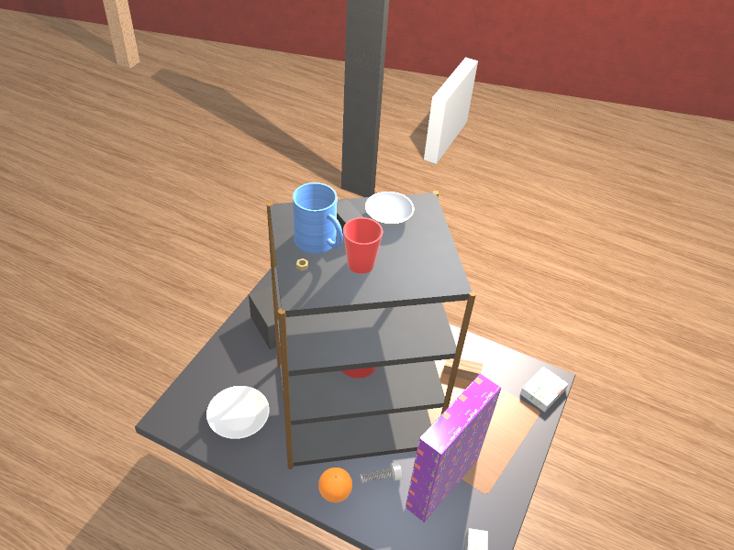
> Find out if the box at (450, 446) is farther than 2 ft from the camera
Yes
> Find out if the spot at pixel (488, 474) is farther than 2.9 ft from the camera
Yes
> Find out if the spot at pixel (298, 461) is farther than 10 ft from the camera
No
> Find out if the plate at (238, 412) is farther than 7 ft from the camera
No
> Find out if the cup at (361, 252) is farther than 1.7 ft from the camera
Yes
